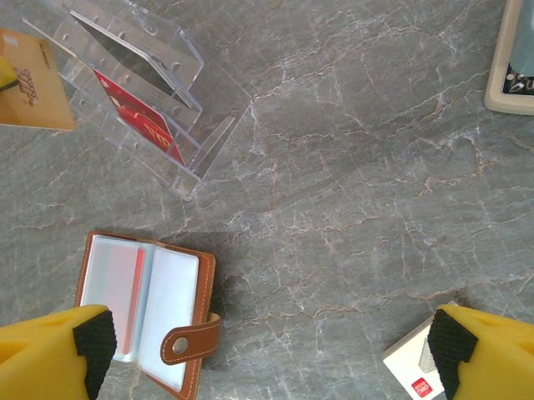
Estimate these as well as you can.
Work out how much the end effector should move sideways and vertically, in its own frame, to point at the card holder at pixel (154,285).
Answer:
3.6 in left, 4.1 in down
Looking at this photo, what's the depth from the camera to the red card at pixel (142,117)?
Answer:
about 9.2 in
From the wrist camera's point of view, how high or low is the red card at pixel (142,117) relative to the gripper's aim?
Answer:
0.9 in up
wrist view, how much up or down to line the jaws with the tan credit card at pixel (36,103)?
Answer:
1.2 in up
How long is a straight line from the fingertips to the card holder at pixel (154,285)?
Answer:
about 7.5 in
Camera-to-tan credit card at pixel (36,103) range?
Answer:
about 9.3 in
